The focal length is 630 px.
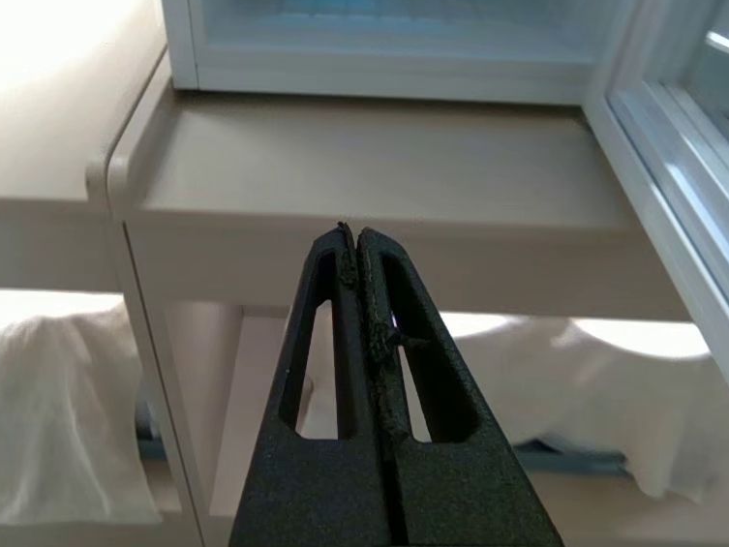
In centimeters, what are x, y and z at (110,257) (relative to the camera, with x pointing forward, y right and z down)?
(47.2, -19.7, -1.3)

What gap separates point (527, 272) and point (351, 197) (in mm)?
140

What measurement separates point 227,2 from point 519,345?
1.528 feet

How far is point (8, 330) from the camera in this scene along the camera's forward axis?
709 mm

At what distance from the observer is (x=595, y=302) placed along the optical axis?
50.3 centimetres

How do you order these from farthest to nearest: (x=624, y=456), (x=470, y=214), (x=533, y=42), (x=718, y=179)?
1. (x=624, y=456)
2. (x=533, y=42)
3. (x=470, y=214)
4. (x=718, y=179)

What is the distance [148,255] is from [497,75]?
1.027 feet

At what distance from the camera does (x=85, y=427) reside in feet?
2.400

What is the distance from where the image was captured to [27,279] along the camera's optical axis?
1.582 feet

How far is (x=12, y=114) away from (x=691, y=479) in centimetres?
87.1

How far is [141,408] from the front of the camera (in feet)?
2.554

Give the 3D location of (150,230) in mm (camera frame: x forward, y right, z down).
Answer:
(448, -156, -31)

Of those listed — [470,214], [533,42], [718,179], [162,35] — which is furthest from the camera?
[162,35]

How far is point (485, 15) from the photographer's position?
22.35 inches

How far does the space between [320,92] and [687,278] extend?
314 mm

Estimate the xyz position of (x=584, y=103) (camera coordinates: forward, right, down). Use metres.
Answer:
(0.543, 0.180, -0.141)

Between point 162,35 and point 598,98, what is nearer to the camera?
point 598,98

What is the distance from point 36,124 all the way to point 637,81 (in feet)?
1.507

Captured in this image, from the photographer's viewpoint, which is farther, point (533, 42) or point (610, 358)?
point (610, 358)

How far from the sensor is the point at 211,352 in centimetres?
74.5

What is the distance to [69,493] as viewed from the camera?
752mm

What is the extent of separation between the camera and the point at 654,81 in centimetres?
45.4

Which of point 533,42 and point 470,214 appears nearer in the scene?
point 470,214
